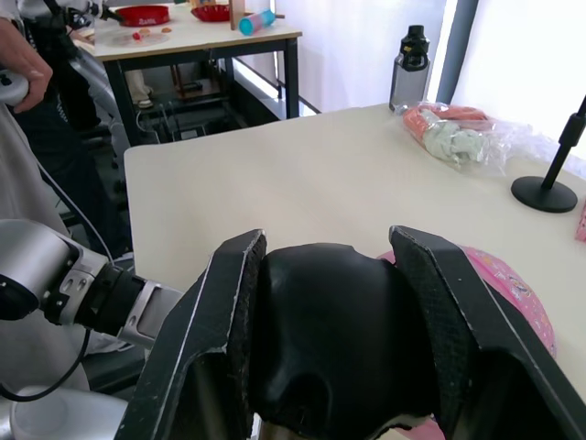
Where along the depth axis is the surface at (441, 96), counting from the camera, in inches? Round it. 44 in.
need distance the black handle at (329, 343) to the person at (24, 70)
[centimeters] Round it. 73 cm.
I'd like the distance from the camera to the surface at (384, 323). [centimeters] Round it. 7 cm.
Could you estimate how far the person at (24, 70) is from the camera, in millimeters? 576 mm.
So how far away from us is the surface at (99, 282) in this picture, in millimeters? 321 mm.
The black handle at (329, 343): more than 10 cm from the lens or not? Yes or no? No.
